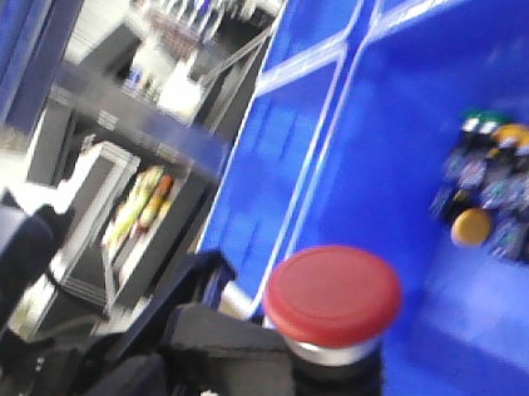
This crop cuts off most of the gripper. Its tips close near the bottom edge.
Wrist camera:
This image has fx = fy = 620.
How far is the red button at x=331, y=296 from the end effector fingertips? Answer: 2.0 inches
